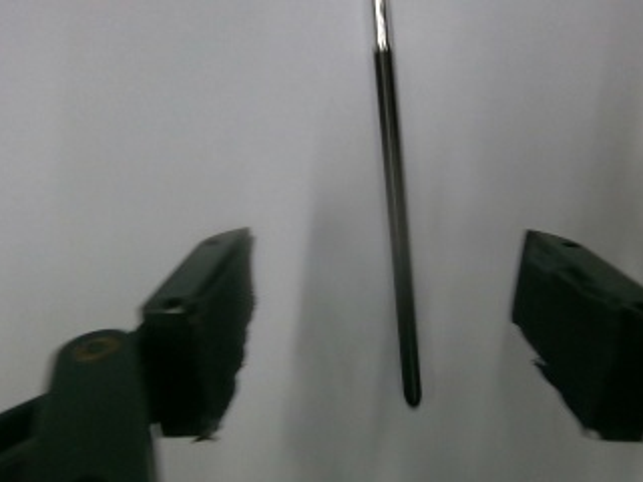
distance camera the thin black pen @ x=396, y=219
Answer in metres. 0.141 meters.
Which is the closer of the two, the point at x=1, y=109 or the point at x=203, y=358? The point at x=203, y=358.
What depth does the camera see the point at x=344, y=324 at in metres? 0.145 meters.
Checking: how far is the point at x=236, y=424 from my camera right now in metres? 0.149 meters.
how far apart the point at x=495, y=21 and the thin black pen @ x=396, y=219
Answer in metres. 0.071 meters.
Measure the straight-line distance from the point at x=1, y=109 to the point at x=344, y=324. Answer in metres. 0.132 meters.
